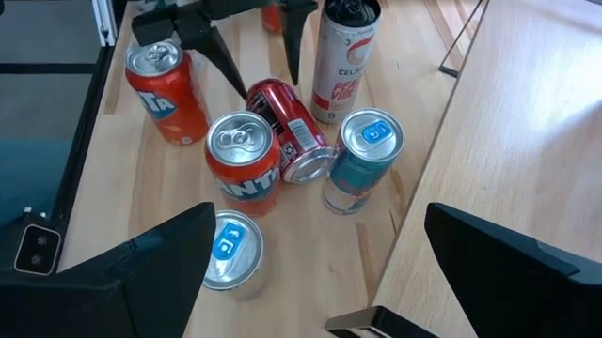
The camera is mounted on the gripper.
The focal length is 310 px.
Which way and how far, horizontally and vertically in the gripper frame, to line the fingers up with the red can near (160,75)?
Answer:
Left by 14.0 cm; up by 3.5 cm.
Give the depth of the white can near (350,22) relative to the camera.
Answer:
27.6 cm.
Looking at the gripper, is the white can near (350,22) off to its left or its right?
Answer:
Right.
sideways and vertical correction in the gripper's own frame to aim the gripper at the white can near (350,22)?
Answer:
Right by 3.5 cm; up by 8.1 cm.
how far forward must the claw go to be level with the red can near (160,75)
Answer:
19.7 cm.
